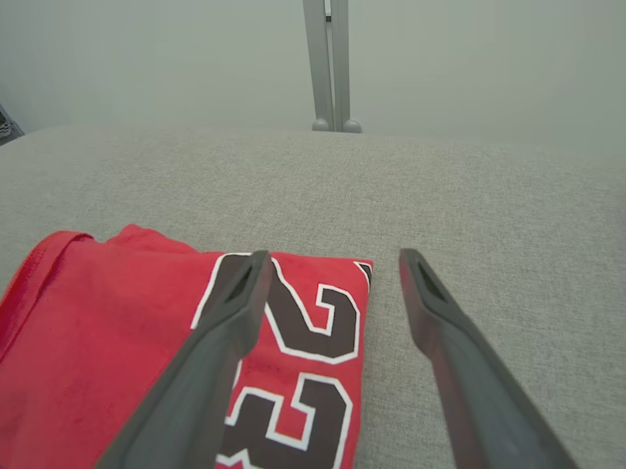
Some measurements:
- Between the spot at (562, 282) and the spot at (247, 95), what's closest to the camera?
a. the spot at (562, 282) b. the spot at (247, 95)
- a
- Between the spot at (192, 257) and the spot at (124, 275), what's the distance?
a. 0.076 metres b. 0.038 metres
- b
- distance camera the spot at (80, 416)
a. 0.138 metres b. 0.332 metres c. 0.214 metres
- a
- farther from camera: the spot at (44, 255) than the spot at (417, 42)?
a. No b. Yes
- a
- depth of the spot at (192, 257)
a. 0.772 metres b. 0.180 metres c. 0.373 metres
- b
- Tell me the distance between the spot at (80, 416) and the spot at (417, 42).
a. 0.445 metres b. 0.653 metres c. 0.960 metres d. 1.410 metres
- b
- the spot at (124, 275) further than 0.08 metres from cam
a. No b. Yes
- b
